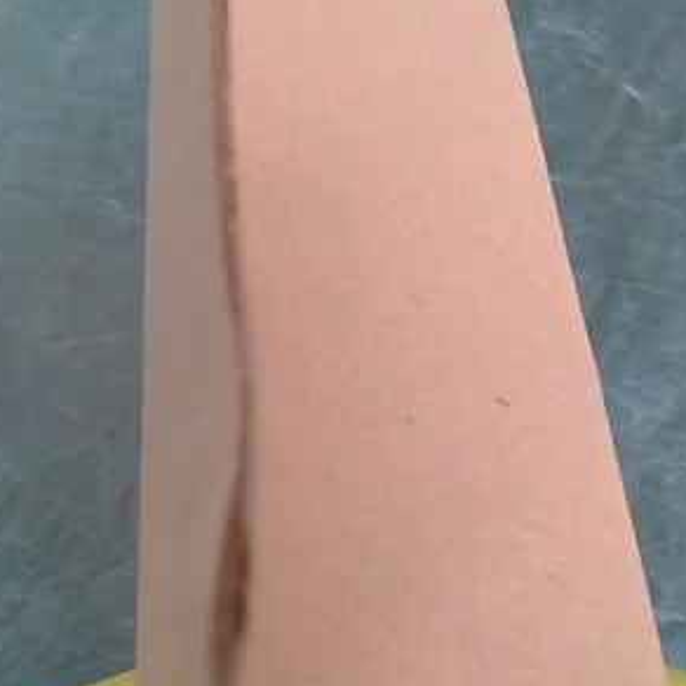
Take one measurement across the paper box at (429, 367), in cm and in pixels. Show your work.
True size ≈ 4.2 cm
Opposite edges: (146, 367), (593, 367)
Size in the image = 593 − 146 = 447 px
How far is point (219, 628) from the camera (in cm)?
6.7
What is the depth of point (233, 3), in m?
0.10
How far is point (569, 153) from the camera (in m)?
0.30
